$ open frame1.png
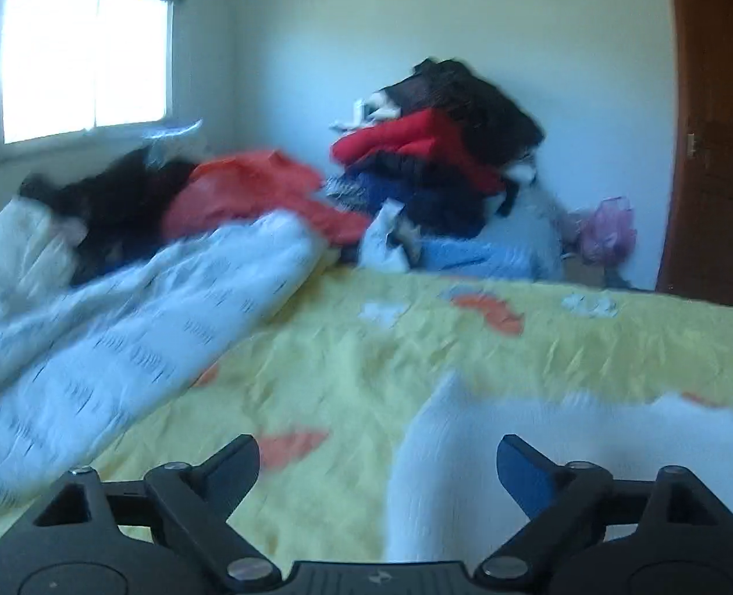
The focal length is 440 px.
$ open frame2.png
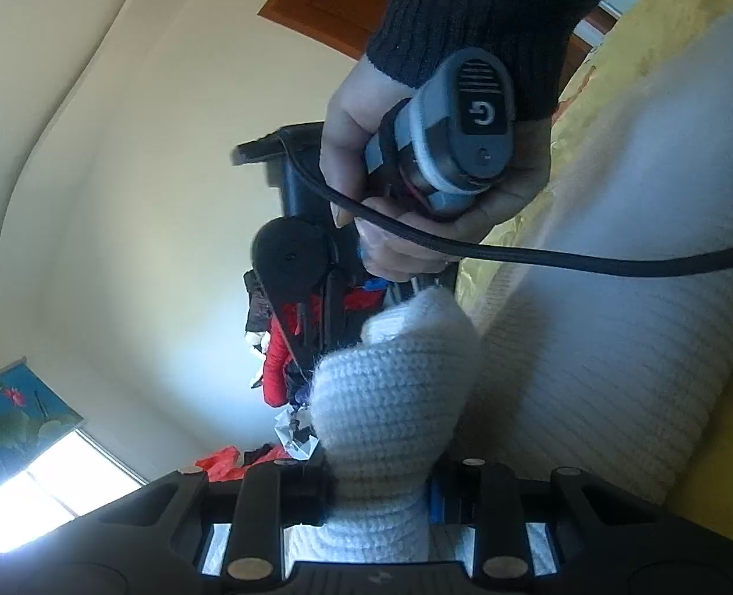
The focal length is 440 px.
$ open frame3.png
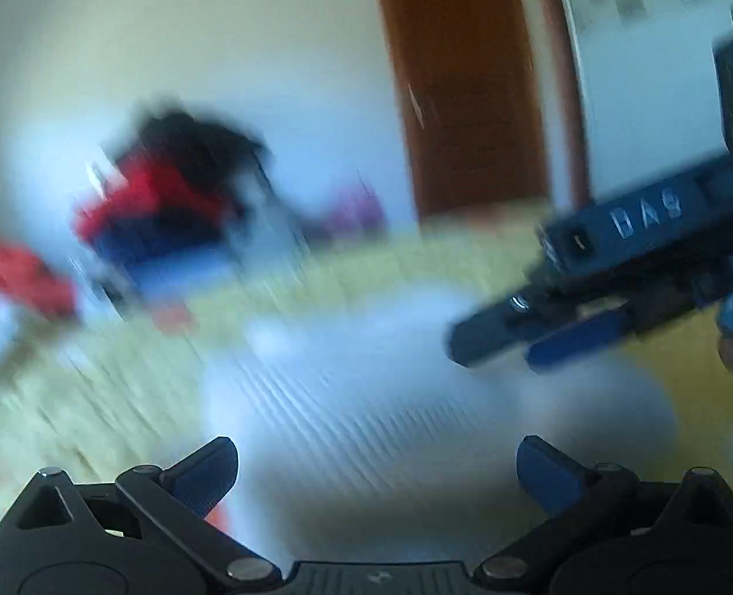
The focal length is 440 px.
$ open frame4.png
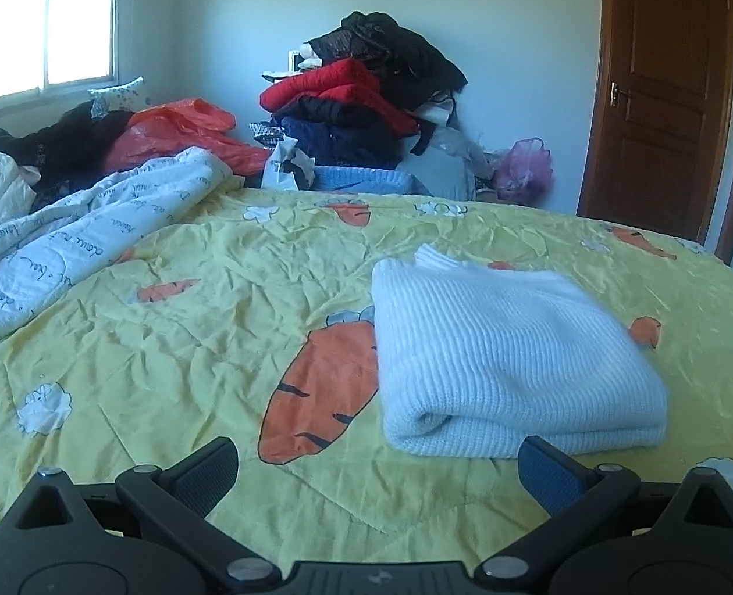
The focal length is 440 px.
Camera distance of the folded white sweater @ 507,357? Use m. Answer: ~0.29 metres.
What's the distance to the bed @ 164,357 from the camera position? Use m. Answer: ~0.38 metres.
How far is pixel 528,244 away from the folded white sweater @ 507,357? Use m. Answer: ~0.44 metres.
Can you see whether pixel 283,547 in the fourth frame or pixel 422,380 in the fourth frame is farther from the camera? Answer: Pixel 422,380 in the fourth frame.
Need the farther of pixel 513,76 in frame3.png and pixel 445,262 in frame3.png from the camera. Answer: Pixel 513,76 in frame3.png.
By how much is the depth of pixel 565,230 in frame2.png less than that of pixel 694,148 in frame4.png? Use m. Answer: 1.70 metres.
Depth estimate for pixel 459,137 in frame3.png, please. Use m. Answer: ~2.39 metres.
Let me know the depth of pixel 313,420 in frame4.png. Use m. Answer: ~0.32 metres.
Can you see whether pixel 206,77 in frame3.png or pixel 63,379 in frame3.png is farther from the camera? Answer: Pixel 206,77 in frame3.png.
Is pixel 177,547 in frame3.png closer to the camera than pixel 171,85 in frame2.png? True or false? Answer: True.
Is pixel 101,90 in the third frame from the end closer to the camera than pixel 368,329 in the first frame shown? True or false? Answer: False.
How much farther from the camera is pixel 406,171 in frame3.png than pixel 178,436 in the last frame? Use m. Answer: 2.11 metres.
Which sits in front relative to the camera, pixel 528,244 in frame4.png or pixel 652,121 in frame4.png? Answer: Pixel 528,244 in frame4.png.
